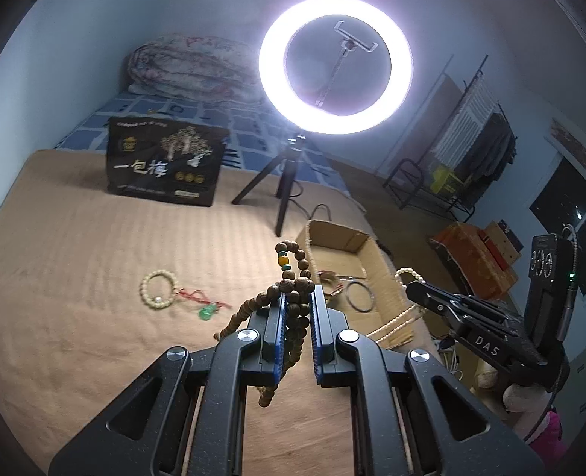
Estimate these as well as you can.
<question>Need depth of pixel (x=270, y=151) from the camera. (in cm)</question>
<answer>79.0 centimetres</answer>
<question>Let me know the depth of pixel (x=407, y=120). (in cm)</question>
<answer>179.3 centimetres</answer>
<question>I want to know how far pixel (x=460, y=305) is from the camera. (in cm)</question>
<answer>15.3 centimetres</answer>
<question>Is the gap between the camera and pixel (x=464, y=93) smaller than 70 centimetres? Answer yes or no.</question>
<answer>no</answer>
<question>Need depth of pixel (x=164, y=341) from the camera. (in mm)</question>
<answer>245 millimetres</answer>
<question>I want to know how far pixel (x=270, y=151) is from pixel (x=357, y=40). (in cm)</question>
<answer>56.7 centimetres</answer>
